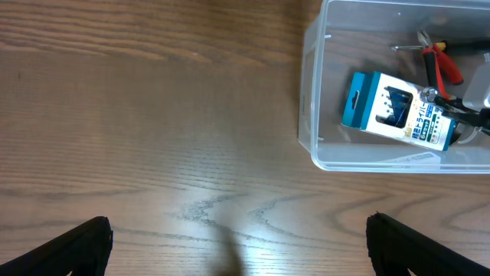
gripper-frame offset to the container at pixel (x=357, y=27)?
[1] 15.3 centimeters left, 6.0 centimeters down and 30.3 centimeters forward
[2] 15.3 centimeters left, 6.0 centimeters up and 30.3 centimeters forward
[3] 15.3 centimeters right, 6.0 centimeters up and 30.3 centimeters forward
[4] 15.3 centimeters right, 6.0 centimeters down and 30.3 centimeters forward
[3]
